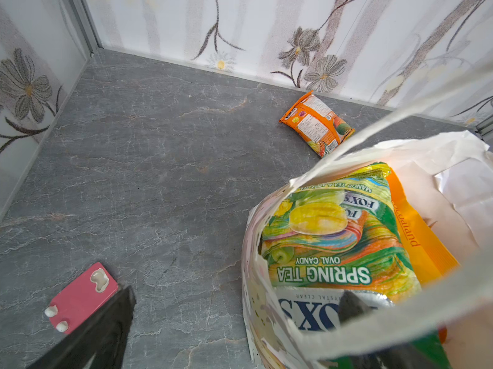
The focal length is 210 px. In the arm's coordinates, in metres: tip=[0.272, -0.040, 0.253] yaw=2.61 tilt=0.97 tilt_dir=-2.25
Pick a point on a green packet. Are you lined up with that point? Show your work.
Green packet: pixel (333, 230)
Where the gripper would land if it went straight down: (199, 299)
Gap right in the image ≈ 0.098 m
Gap up in the image ≈ 0.049 m
Image right, in the arm's axes = (cos(yaw), sin(yaw)) = (cos(2.61), sin(2.61)) = (-0.862, 0.507)
Image up, in the arm's axes = (-sin(yaw), cos(yaw)) = (-0.507, -0.862)
Move = gap right × image right + gap up × image up = 0.098 × (-0.862, 0.507) + 0.049 × (-0.507, -0.862) = (-0.109, 0.007) m
New position = tip + move = (0.272, -0.040) + (-0.109, 0.007) = (0.163, -0.033) m
Length of the move = √((-0.109)² + 0.007²) = 0.109 m
Lined up (within 0.02 m)? 0.109 ≥ 0.02, so no
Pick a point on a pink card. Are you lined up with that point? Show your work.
Pink card: pixel (82, 297)
Where the gripper would land if it went straight down: (199, 299)
Gap right in the image ≈ -0.157 m
Gap up in the image ≈ 0.005 m
Image right, in the arm's axes = (cos(yaw), sin(yaw)) = (cos(2.61), sin(2.61)) = (-0.862, 0.507)
Image up, in the arm's axes = (-sin(yaw), cos(yaw)) = (-0.507, -0.862)
Move = gap right × image right + gap up × image up = -0.157 × (-0.862, 0.507) + 0.005 × (-0.507, -0.862) = (0.133, -0.084) m
New position = tip + move = (0.272, -0.040) + (0.133, -0.084) = (0.405, -0.124) m
Length of the move = √(0.133² + (-0.084)²) = 0.157 m
Lined up (within 0.02 m)? 0.157 ≥ 0.02, so no
